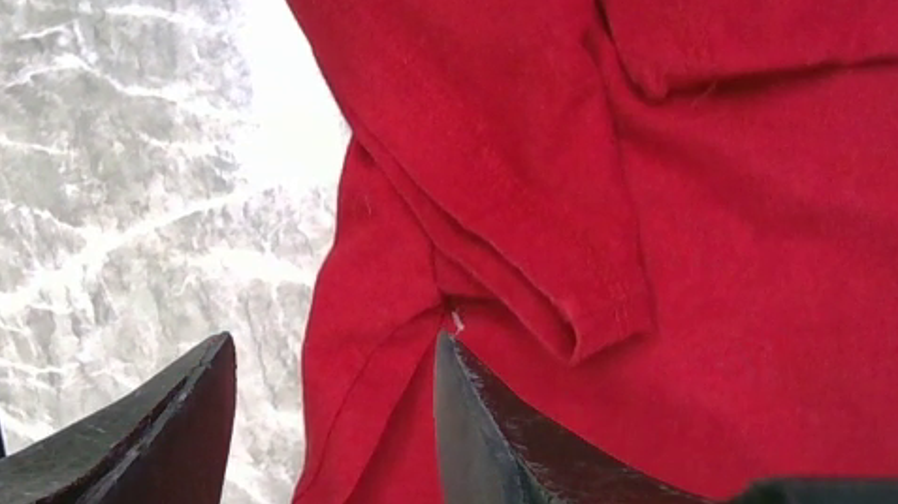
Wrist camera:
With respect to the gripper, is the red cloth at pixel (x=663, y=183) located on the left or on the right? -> Right!
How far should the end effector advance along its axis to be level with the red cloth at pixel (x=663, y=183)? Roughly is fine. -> It's 3 inches.
